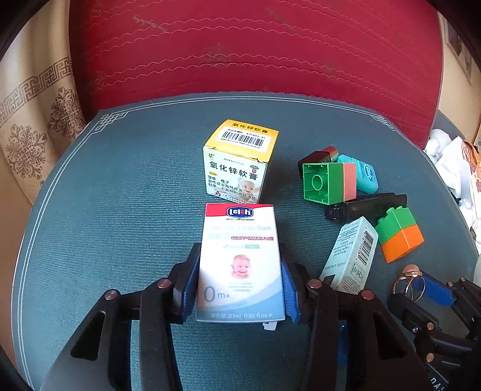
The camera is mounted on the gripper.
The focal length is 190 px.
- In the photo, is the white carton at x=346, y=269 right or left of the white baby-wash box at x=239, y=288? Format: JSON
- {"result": "right"}
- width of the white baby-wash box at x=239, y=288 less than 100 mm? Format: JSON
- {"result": true}
